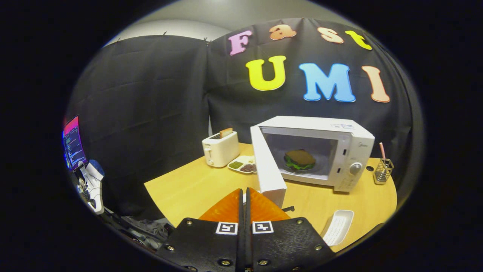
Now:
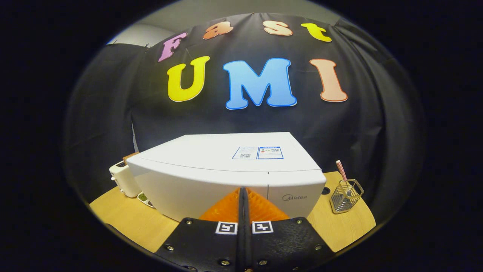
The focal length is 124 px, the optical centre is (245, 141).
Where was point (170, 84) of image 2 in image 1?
[252, 75]
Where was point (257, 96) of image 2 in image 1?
[327, 92]
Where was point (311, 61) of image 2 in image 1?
[362, 67]
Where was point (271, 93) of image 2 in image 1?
[337, 91]
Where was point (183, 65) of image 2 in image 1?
[261, 60]
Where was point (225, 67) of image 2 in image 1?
[300, 67]
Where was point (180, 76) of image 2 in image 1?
[261, 70]
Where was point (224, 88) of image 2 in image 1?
[300, 84]
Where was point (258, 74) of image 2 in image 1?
[327, 75]
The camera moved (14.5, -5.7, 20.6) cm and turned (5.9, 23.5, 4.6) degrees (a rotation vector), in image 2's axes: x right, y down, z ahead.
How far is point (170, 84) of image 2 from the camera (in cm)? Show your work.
Match in image 1: (252, 75)
Lens distortion: too large to triangulate
Estimated depth ≈ 60.9 cm
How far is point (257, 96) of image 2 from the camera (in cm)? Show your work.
Match in image 1: (327, 92)
Lens distortion: too large to triangulate
Estimated depth ≈ 54.7 cm
